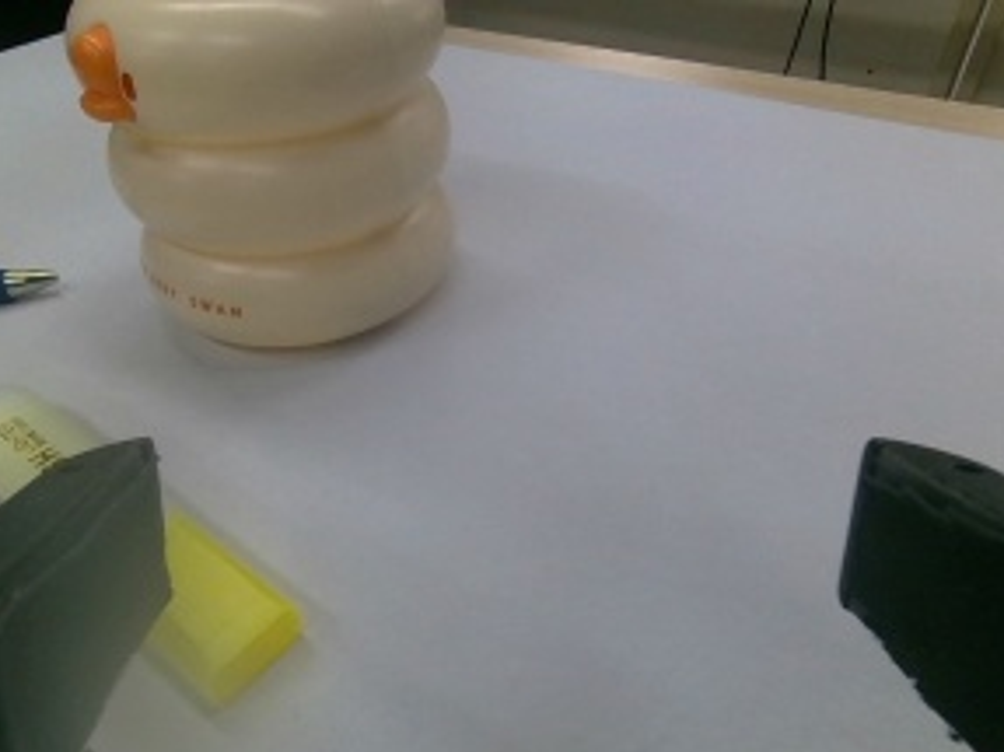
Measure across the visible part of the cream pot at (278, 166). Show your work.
Real size ≈ 8.9 cm
Opposite edges: (113, 173), (439, 173)
Size in pixels = 439 − 113 = 326 px
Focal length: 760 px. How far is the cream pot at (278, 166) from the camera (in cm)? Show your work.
Distance = focal length × real size / size in pixels = 760 × 8.9 / 326 = 20.7 cm
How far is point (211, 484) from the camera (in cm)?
19.4
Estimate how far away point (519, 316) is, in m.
0.242
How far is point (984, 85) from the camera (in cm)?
119.8
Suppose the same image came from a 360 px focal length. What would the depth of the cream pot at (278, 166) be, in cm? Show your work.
Distance = focal length × real size / size in pixels = 360 × 8.9 / 326 = 9.8 cm
